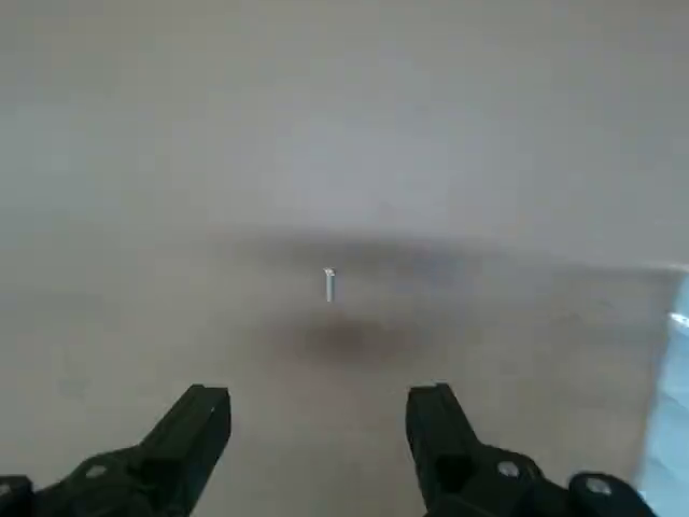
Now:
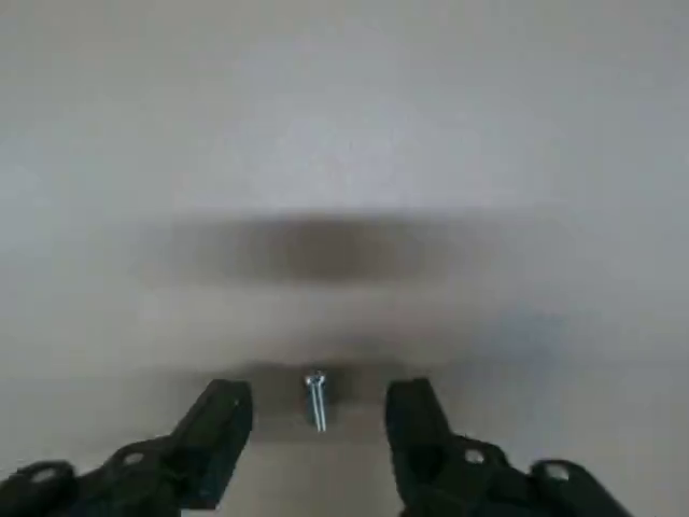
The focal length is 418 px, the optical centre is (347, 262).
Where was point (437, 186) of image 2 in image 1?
[395, 179]
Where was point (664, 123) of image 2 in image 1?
[510, 161]
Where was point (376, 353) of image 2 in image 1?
[356, 259]
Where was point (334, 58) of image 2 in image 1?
[352, 112]
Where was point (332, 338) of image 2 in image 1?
[335, 249]
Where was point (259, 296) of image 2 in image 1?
[302, 224]
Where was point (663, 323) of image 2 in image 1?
[502, 261]
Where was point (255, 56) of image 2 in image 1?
[314, 106]
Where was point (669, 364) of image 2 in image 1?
[503, 282]
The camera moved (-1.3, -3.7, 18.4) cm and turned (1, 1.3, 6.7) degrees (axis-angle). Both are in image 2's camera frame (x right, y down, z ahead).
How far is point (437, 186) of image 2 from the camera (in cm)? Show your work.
Same point in image 1: (395, 179)
Lens distortion: small
Without the rotation = (395, 179) rotated by (-1, -1.3, -6.7) degrees = (376, 182)
Disparity in x = 376 - 437 = -61 px
Pixels from centre = 376 - 347 = 29 px
Depth = (focal length · move right - pixels from centre · move ahead) / disparity = (418 · (-1.3) - 29 · 18.4) / (-61) = (-543.4 - 533.6) / (-61) = -1077 / (-61) = 17.7 cm
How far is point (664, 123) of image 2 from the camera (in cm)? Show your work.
Same point in image 1: (510, 161)
Lens distortion: small
Without the rotation = (510, 161) rotated by (-1, -1.3, -6.7) degrees = (486, 152)
Disparity in x = 486 - 664 = -178 px
Pixels from centre = 486 - 347 = 139 px
Depth = (focal length · move right - pixels from centre · move ahead) / disparity = (418 · (-1.3) - 139 · 18.4) / (-178) = (-543.4 - 2557.6) / (-178) = -3101 / (-178) = 17.4 cm
